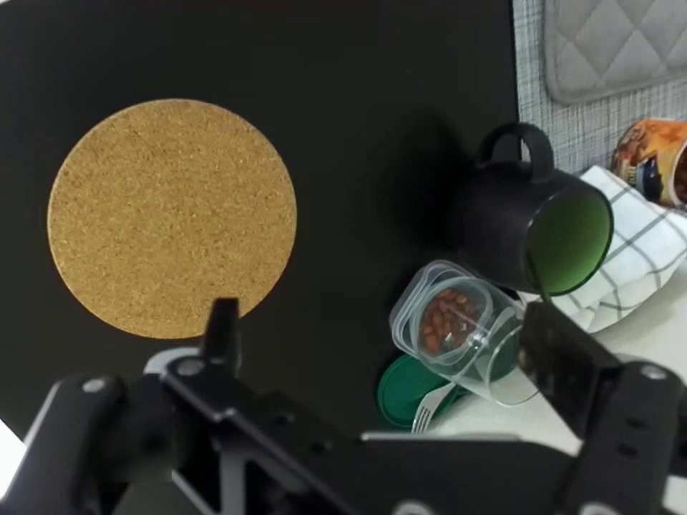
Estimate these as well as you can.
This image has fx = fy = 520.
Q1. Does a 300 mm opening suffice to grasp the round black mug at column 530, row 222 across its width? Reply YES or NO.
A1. YES.

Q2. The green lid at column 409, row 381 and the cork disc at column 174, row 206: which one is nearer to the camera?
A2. The cork disc is closer to the camera.

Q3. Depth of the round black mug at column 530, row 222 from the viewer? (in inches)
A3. Roughly 14.9 in.

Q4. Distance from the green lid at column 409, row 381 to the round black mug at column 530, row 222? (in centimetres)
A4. About 21.7 cm, straight-line.

